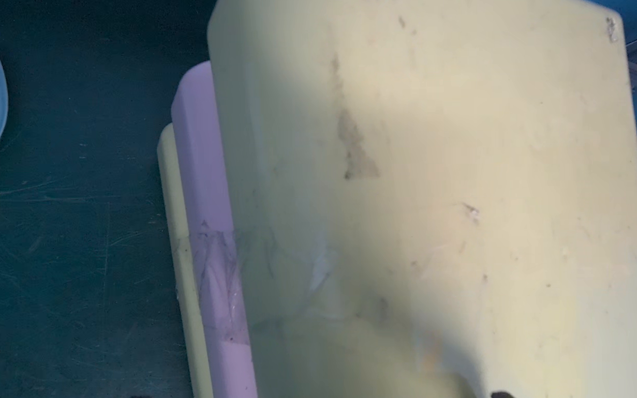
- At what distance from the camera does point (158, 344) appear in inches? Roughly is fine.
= 10
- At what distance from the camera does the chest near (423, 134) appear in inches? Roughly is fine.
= 4
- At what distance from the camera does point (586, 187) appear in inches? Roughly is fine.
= 5
